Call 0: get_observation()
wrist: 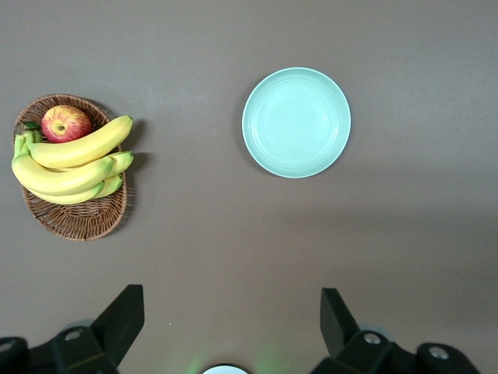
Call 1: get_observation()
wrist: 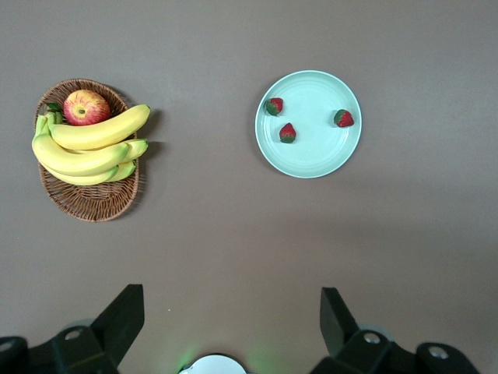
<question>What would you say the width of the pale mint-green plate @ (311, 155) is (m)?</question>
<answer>0.199</answer>
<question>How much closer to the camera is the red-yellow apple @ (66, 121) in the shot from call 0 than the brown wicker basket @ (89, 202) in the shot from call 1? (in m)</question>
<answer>0.118</answer>
